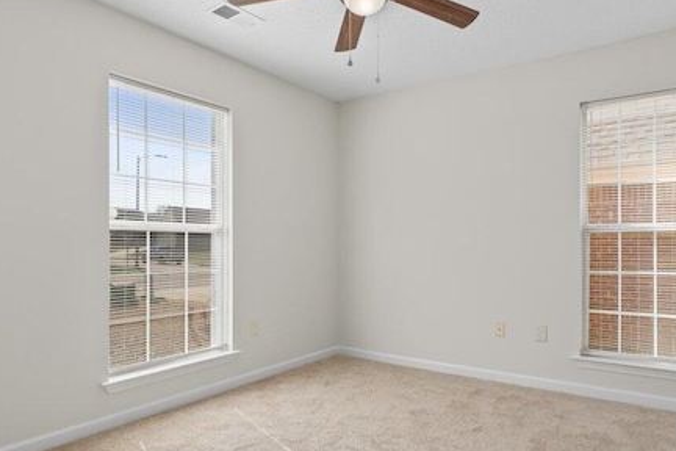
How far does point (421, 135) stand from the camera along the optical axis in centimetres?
443

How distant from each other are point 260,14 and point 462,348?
10.0ft

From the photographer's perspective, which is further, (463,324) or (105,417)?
(463,324)

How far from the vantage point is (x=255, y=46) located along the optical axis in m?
3.69

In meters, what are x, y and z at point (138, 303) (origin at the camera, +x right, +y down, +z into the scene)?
(-1.34, 0.53, 3.29)

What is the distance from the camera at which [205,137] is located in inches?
150

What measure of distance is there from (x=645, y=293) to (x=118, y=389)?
146 inches

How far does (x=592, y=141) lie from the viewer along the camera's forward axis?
3590 mm

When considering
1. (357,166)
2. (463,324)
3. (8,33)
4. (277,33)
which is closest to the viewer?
(8,33)

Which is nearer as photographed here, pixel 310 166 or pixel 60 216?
pixel 60 216

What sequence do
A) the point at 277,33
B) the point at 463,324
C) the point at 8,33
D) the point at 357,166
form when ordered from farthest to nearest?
the point at 357,166 → the point at 463,324 → the point at 277,33 → the point at 8,33

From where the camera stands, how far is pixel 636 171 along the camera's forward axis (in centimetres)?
340

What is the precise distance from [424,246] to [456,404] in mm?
1507

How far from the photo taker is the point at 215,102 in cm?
381

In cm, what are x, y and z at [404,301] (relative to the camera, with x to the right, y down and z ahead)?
(64, 73, 448)

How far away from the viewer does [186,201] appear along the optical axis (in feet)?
12.0

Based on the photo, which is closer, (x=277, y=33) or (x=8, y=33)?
(x=8, y=33)

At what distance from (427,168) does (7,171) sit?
312 cm

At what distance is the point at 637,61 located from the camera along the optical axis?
133 inches

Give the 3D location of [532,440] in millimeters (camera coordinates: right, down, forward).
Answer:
(1149, 1268, 2690)

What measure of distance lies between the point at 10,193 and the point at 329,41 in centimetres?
224

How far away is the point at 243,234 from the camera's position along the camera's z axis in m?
3.99

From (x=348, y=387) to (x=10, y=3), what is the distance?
3279mm
